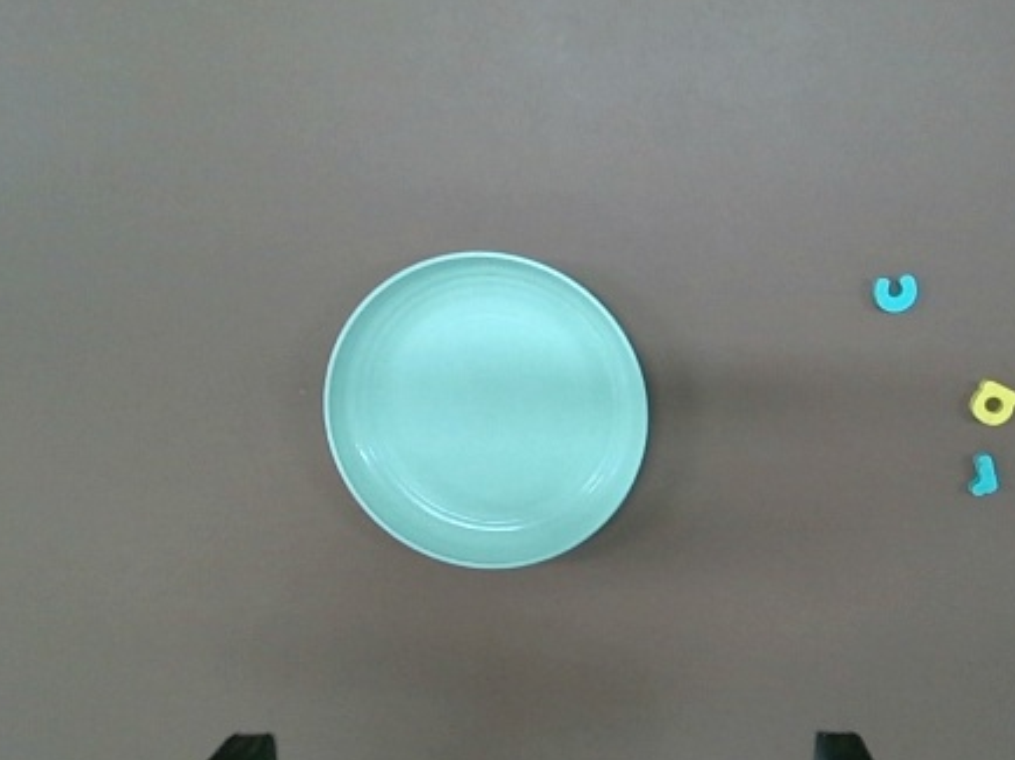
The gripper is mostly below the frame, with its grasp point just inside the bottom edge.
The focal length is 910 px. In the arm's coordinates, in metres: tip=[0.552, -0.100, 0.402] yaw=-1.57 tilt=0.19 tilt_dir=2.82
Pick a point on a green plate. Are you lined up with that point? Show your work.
Green plate: pixel (487, 410)
Going straight down, the gripper lands at: (626, 342)
Error right in the picture ~ -0.089 m
Error up in the picture ~ -0.047 m
Picture right, in the arm's axes = (cos(yaw), sin(yaw)) = (cos(-1.57), sin(-1.57)) = (0.001, -1.000)
Picture up, in the arm's axes = (-sin(yaw), cos(yaw)) = (1.000, 0.001)
Move = error right * picture right + error up * picture up = -0.089 * (0.001, -1.000) + (-0.047) * (1.000, 0.001) = (-0.047, 0.089) m
Target = tip + move = (0.552, -0.100) + (-0.047, 0.089) = (0.505, -0.011) m
Distance to move = sqrt((-0.047)**2 + 0.089**2) = 0.101 m
Lined up (within 0.02 m)? 0.101 >= 0.02, so no
